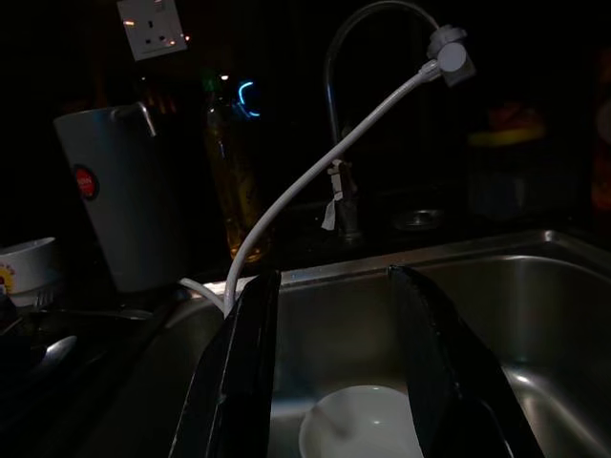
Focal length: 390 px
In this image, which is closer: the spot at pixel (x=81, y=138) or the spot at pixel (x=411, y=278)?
It's the spot at pixel (x=411, y=278).
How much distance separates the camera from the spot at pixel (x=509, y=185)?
52.7 centimeters or so.
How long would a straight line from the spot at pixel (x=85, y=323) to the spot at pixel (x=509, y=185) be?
Close to 55.9 centimeters.
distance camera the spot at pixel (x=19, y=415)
30.0 centimeters.
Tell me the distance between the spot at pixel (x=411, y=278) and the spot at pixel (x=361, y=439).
My estimate is 46.0 centimeters.
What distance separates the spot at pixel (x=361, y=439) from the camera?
The camera is 47.5 centimeters from the spot at pixel (x=361, y=439).
